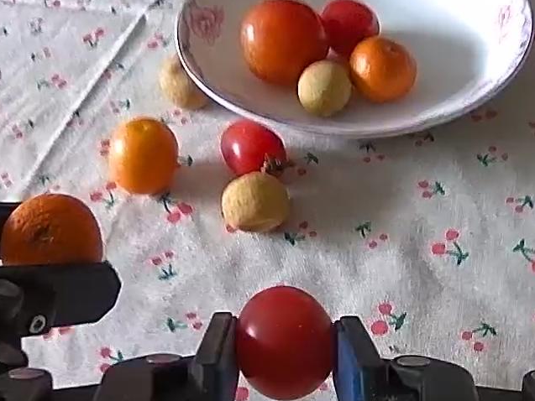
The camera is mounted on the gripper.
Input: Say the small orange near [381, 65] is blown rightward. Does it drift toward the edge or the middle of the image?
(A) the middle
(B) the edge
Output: B
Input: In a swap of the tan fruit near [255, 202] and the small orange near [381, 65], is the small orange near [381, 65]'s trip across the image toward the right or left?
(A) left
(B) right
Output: A
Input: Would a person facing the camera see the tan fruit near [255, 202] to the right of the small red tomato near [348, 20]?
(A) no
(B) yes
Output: B
